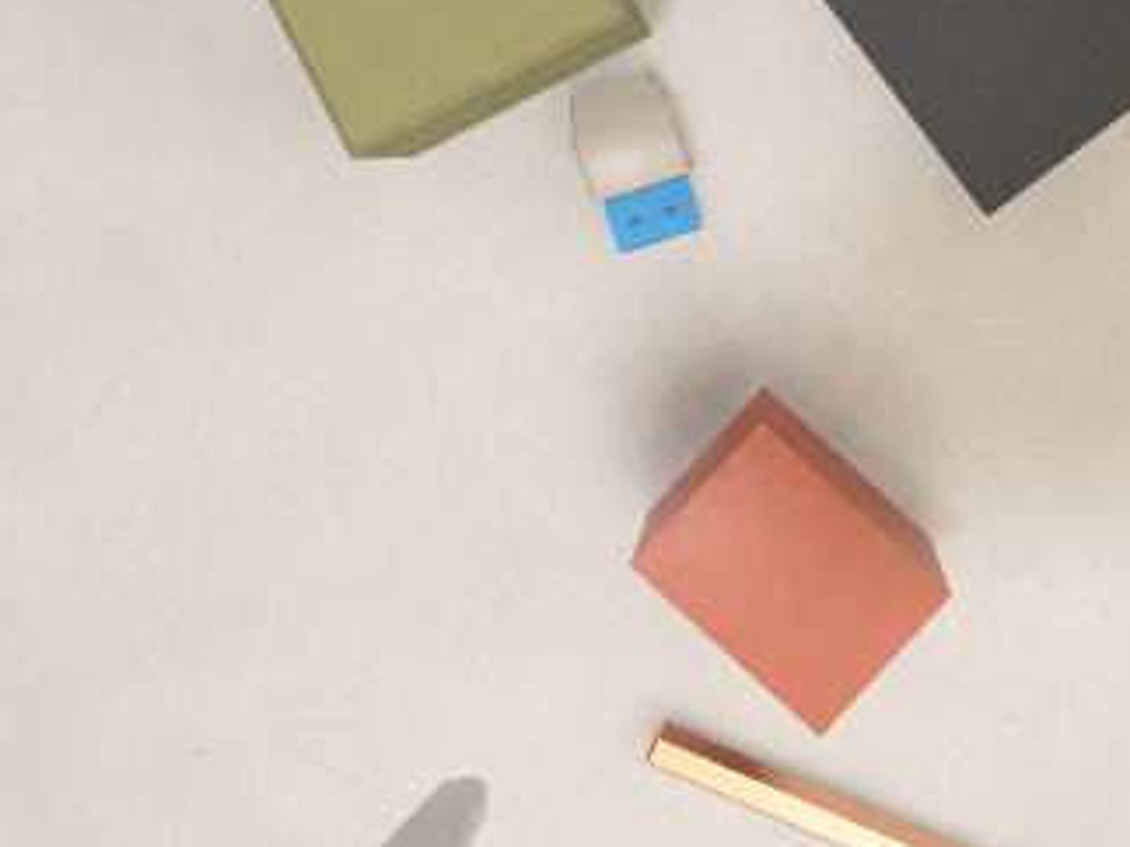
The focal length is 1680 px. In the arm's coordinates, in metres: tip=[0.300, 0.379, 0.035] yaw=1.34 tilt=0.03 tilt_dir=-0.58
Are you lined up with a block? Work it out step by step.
Block: at (792, 561)
Where the gripper would land: (833, 561)
Offset right in the picture ≈ -0.005 m
Offset up in the picture ≈ 0.000 m
Picture right, in the arm's axes = (cos(yaw), sin(yaw)) = (cos(1.34), sin(1.34)) = (0.229, 0.973)
Picture up, in the arm's axes = (-sin(yaw), cos(yaw)) = (-0.973, 0.229)
Move = offset right · picture right + offset up · picture up = -0.005 · (0.229, 0.973) + 0.000 · (-0.973, 0.229) = (-0.001, -0.005) m
Goal = tip + move = (0.300, 0.379) + (-0.001, -0.005) = (0.299, 0.374) m
Distance to move = √((-0.001)² + (-0.005)²) = 0.005 m
Lined up (within 0.02 m)? 0.005 < 0.02, so yes
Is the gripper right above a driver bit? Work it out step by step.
Driver bit: at (862, 831)
Where the gripper would land: (833, 561)
Offset right in the picture ≈ 0.007 m
Offset up in the picture ≈ -0.052 m
Picture right, in the arm's axes = (cos(yaw), sin(yaw)) = (cos(1.34), sin(1.34)) = (0.229, 0.973)
Picture up, in the arm's axes = (-sin(yaw), cos(yaw)) = (-0.973, 0.229)
Move = offset right · picture right + offset up · picture up = 0.007 · (0.229, 0.973) + (-0.052) · (-0.973, 0.229) = (0.052, -0.005) m
Goal = tip + move = (0.300, 0.379) + (0.052, -0.005) = (0.352, 0.374) m
Distance to move = √(0.052² + (-0.005)²) = 0.052 m
Lined up (within 0.02 m)? 0.052 ≥ 0.02, so no
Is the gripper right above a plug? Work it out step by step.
Plug: at (634, 159)
Where the gripper would land: (833, 561)
Offset right in the picture ≈ -0.031 m
Offset up in the picture ≈ 0.057 m
Picture right, in the arm's axes = (cos(yaw), sin(yaw)) = (cos(1.34), sin(1.34)) = (0.229, 0.973)
Picture up, in the arm's axes = (-sin(yaw), cos(yaw)) = (-0.973, 0.229)
Move = offset right · picture right + offset up · picture up = -0.031 · (0.229, 0.973) + 0.057 · (-0.973, 0.229) = (-0.063, -0.017) m
Goal = tip + move = (0.300, 0.379) + (-0.063, -0.017) = (0.237, 0.362) m
Distance to move = √((-0.063)² + (-0.017)²) = 0.065 m
Lined up (within 0.02 m)? 0.065 ≥ 0.02, so no
